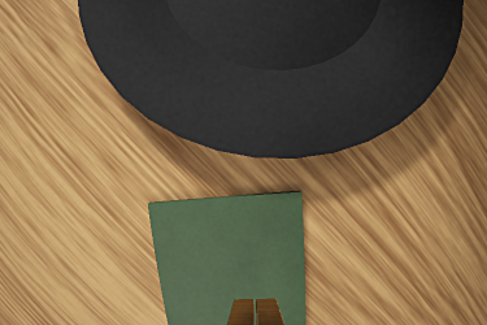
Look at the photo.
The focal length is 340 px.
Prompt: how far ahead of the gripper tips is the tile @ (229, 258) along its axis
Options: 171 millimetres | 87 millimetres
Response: 87 millimetres

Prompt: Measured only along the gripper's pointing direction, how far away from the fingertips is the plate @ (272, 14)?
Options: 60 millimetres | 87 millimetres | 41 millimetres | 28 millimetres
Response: 87 millimetres

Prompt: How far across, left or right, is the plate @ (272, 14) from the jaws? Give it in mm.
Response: right: 11 millimetres

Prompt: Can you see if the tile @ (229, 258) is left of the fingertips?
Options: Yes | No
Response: Yes

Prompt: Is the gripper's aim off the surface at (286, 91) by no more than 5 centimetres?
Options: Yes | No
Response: No

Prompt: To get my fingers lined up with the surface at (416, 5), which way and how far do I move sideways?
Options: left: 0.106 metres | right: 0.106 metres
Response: right: 0.106 metres

